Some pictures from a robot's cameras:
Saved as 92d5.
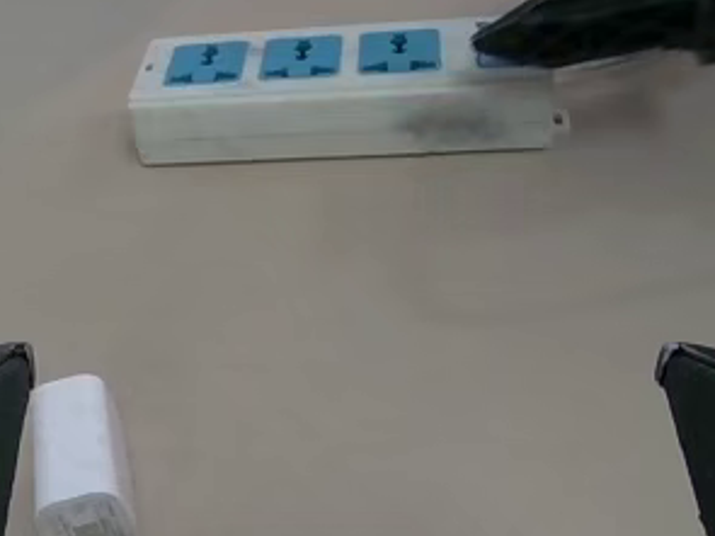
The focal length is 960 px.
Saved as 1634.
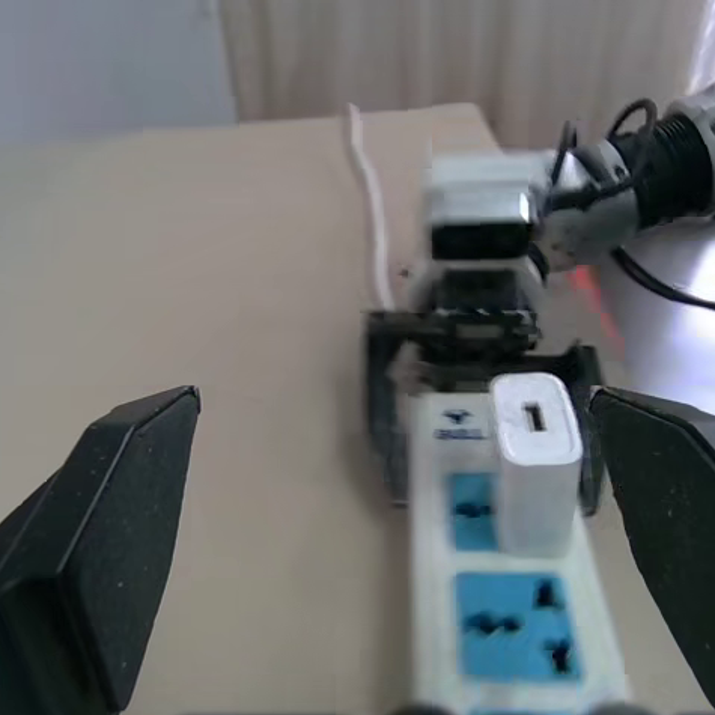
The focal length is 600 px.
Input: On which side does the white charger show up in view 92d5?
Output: left
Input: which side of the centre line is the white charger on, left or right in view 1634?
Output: right
